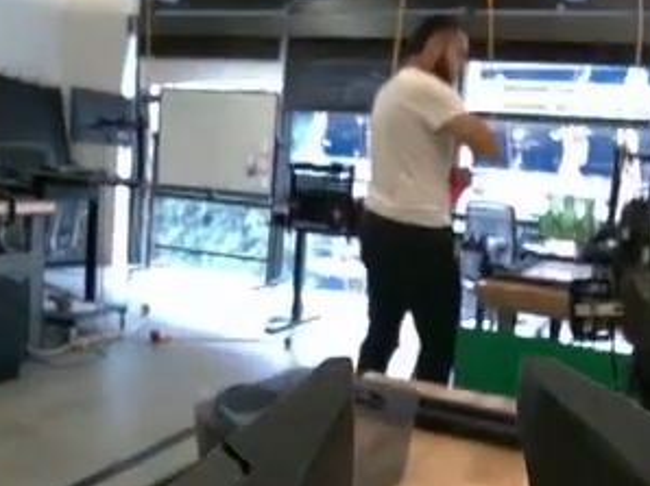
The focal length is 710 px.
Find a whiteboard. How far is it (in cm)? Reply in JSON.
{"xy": [217, 136], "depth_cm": 520.2}
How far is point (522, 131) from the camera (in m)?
4.558
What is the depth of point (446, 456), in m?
0.731
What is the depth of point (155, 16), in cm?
542.3
